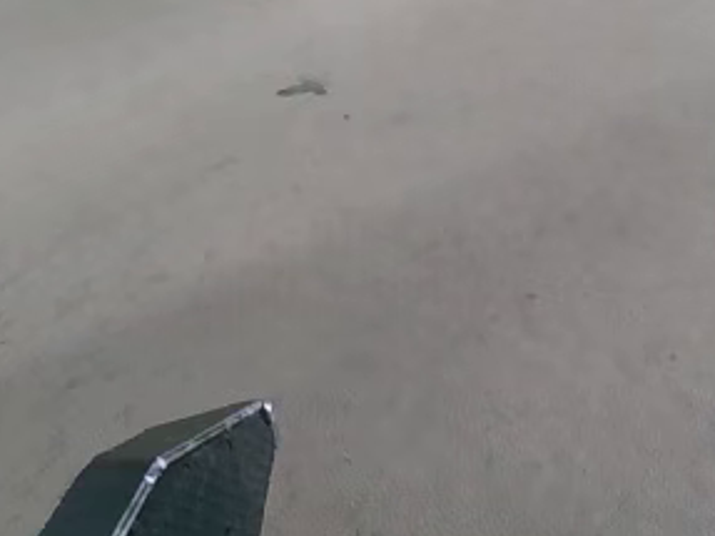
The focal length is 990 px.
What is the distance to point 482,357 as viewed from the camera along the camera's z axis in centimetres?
13.7

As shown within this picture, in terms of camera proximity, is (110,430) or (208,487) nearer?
(208,487)

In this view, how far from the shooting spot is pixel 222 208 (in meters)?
0.164

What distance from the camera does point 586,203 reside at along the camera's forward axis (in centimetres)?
16.2

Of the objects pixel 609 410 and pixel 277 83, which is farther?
pixel 277 83

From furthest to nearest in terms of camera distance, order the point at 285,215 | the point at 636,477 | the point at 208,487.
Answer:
the point at 285,215
the point at 636,477
the point at 208,487

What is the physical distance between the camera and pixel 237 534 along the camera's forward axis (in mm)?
100

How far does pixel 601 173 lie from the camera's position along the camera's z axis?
0.552 feet

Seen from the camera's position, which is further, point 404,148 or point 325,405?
point 404,148

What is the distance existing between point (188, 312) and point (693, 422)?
73 millimetres

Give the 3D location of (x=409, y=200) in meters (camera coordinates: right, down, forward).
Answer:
(0.009, -0.011, 0.164)

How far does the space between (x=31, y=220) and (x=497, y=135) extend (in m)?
0.078

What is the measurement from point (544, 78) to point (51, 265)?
0.317 feet

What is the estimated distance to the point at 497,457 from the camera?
124mm

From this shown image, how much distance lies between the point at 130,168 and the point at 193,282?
0.032m

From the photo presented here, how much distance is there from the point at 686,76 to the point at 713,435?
3.63 inches

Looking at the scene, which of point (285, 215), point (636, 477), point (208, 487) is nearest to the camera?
point (208, 487)

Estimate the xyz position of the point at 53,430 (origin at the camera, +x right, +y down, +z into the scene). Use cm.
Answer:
(-3.9, 2.1, 13.1)

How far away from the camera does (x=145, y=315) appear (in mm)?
147

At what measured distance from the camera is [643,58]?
19.7cm

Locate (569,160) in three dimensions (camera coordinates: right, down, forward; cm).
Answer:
(3.7, -1.9, 17.2)

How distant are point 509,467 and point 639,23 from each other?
4.82 inches

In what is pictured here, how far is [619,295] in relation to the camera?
14.6cm
